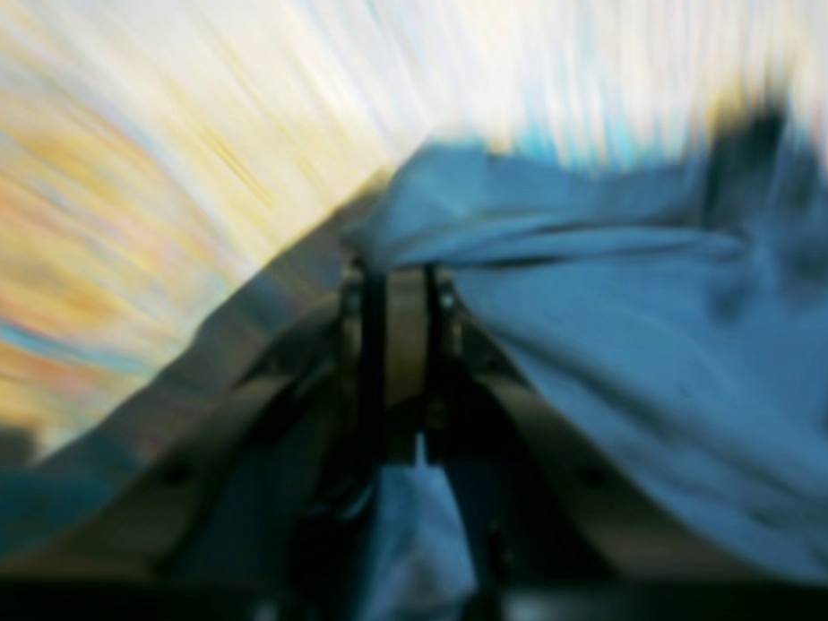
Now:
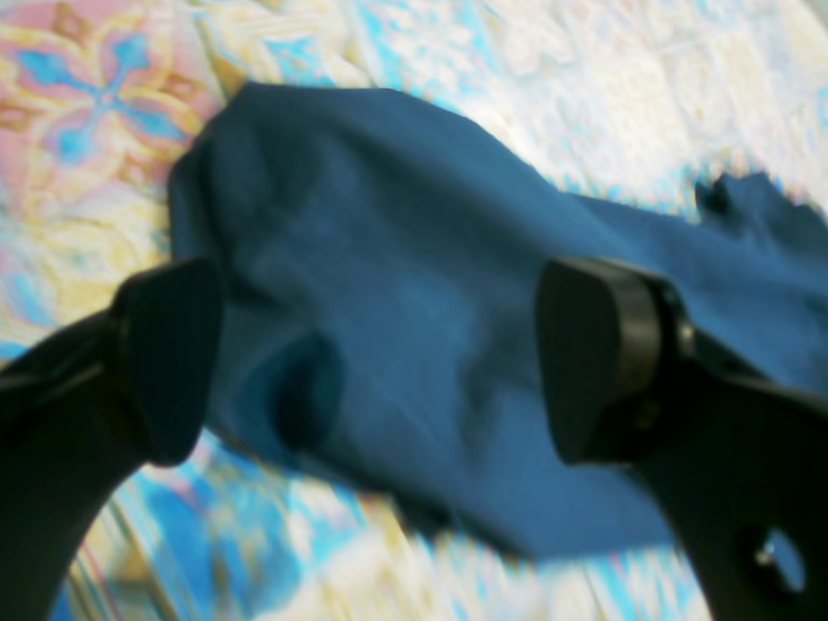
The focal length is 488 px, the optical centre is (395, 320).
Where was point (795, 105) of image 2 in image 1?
out of view
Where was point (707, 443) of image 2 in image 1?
on the gripper
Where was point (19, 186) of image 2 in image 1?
out of view
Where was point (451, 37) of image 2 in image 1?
out of view
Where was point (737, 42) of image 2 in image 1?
out of view
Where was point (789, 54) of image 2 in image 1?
out of view
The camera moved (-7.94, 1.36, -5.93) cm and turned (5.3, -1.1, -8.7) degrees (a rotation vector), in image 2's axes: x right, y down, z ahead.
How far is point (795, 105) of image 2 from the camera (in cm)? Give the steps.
In image 1: out of view, so can't triangulate
Depth by eye ≈ 48.6 cm
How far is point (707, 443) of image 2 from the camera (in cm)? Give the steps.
In image 1: it moves with the camera, so can't triangulate
Depth by eye ≈ 6.7 cm
